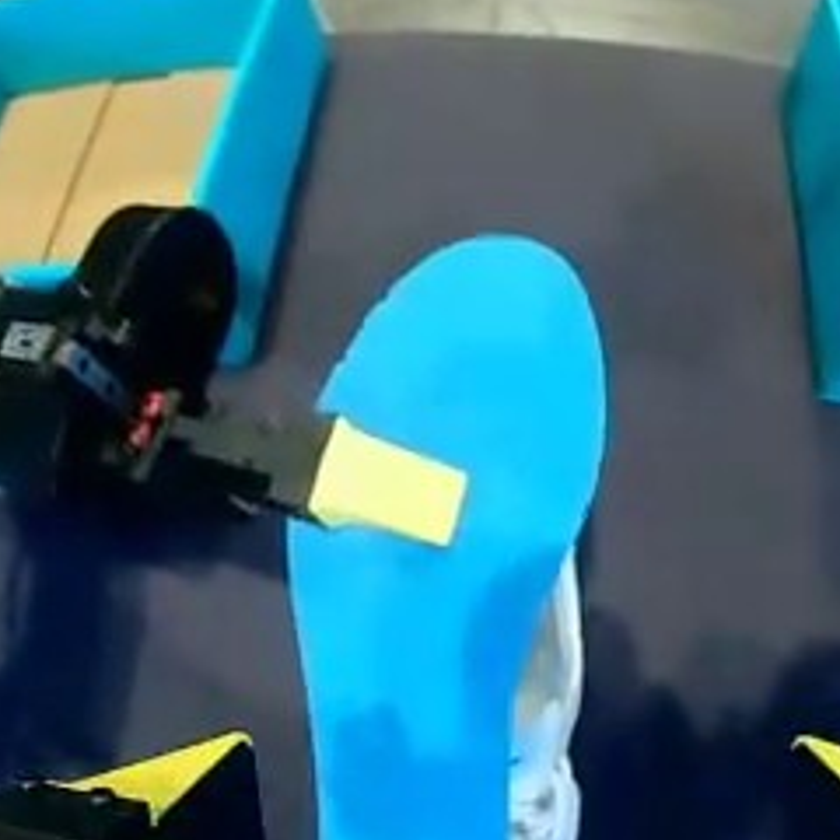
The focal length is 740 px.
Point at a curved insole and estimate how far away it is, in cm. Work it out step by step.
Position in the image: (481, 372)
Endpoints: (292, 581), (535, 634)
Size in pixels = √((535 − 292)² + (634 − 581)²) = 249 px
Physical size ≈ 7.1 cm
Distance = focal length × physical size / size in pixels = 740 × 7.1 / 249 = 21.1 cm
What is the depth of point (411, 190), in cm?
53.2
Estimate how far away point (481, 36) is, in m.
0.571
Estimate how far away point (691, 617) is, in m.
0.470
